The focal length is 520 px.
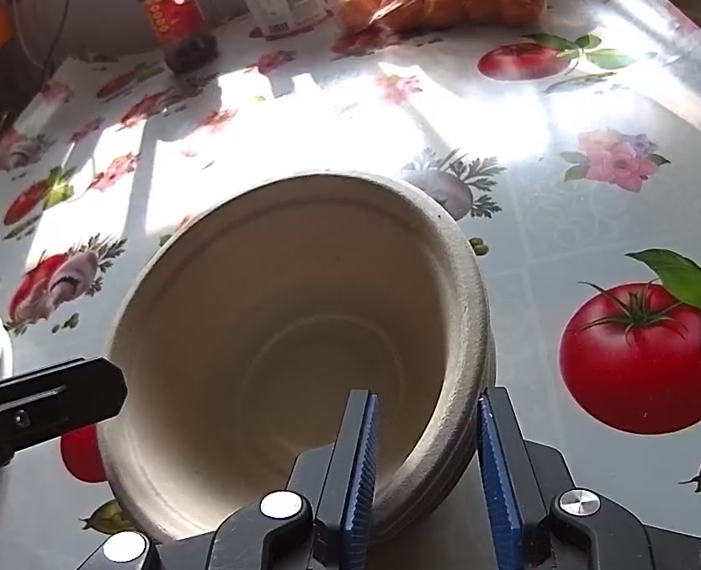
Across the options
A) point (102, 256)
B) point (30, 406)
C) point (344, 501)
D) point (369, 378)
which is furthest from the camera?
point (102, 256)

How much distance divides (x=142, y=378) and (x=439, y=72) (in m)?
0.298

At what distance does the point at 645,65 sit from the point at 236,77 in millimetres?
368

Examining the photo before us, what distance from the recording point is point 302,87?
1.335 feet

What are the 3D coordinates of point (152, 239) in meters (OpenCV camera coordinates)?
(-0.131, -0.029, 0.324)

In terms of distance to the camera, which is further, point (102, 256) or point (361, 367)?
point (102, 256)

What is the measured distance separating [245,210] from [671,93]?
0.878 ft

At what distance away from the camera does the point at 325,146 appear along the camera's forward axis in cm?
33.0

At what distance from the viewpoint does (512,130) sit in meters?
0.283

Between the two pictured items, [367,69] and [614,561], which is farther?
[367,69]

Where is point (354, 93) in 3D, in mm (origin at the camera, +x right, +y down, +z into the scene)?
(1, -142, 369)

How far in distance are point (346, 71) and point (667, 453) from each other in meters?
0.368

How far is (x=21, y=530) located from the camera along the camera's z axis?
0.205 m

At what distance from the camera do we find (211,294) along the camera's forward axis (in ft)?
0.631

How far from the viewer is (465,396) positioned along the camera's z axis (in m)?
0.116

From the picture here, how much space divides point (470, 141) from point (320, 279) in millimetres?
150

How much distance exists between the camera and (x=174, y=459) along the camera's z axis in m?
0.164

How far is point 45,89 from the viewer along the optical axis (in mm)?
618

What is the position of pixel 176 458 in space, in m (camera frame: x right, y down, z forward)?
(-0.061, 0.059, 0.165)

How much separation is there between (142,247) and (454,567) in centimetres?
26.9

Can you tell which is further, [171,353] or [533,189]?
[533,189]

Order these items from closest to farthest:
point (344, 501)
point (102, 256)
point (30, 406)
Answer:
point (344, 501) < point (30, 406) < point (102, 256)

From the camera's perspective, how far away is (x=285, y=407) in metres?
0.186
